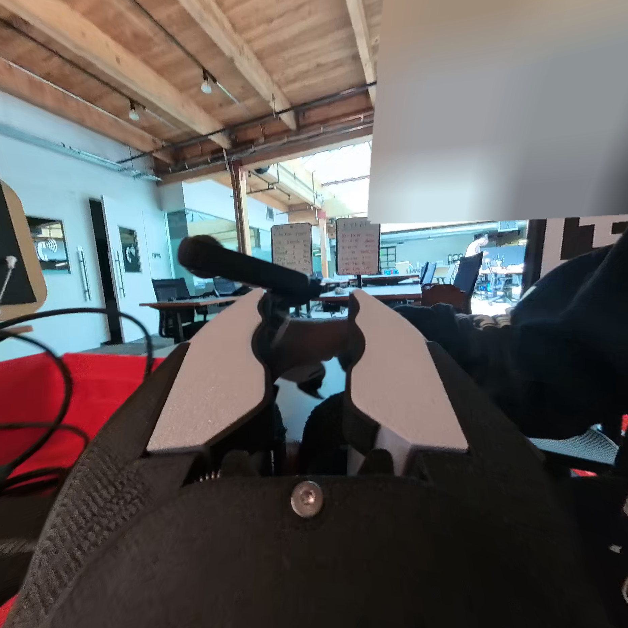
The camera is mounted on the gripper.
Give me the depth of the spot at (28, 76).
Answer:
3.11 m
So how far away from us is the spot at (254, 149) in this picture?
Answer:
4.44 m
Which is farther out, the spot at (63, 38) or the spot at (25, 100)?
Answer:
the spot at (25, 100)
Report the depth value at the spot at (88, 89).
Answer:
3.43 m
Who is nearer to the camera, the spot at (106, 2) or the spot at (255, 78)?
Answer:
the spot at (106, 2)
